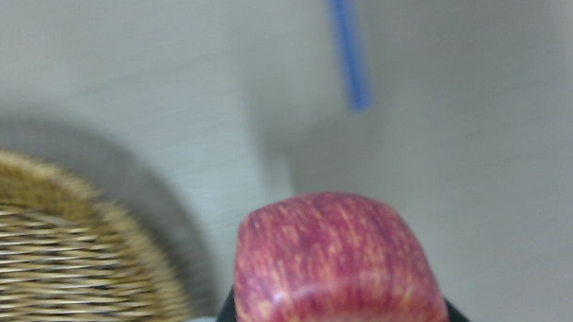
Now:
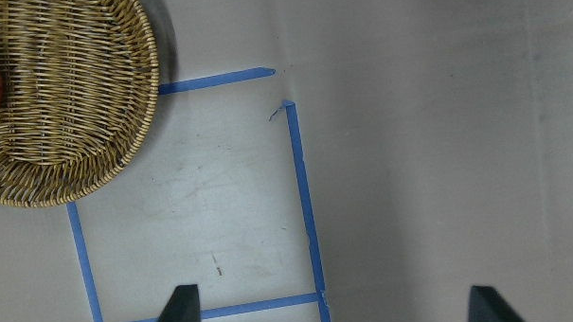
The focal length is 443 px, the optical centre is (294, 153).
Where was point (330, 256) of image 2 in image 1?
out of view
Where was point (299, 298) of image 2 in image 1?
out of view
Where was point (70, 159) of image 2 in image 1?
out of view
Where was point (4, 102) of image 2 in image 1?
out of view
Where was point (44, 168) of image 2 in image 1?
out of view
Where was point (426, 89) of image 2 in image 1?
out of view
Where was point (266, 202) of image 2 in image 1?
out of view
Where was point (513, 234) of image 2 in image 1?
out of view
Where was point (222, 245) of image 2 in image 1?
out of view
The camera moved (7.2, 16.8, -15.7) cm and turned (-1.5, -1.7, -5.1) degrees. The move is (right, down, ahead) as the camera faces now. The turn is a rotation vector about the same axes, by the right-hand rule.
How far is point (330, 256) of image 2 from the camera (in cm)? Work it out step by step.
In image 1: out of view, so can't triangulate
Estimated depth ≈ 45.0 cm
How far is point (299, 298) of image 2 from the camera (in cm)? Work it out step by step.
In image 1: out of view, so can't triangulate
Estimated depth ≈ 45.6 cm
